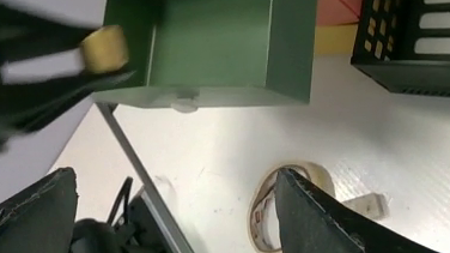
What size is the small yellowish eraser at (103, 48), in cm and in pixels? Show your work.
Actual size ≈ 2.5 cm
Opposite edges: (99, 29), (109, 71)
Apparent size = √((109 − 99)² + (71 − 29)²) = 43 px
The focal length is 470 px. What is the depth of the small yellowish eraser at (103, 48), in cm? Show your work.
Depth = focal length × actual size ÷ apparent size = 470 × 2.5 ÷ 43 = 27.3 cm
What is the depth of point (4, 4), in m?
0.235
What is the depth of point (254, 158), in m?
0.534
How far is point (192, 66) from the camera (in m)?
0.417
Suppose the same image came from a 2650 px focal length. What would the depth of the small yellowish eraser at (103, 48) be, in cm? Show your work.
Depth = focal length × actual size ÷ apparent size = 2650 × 2.5 ÷ 43 = 154.1 cm
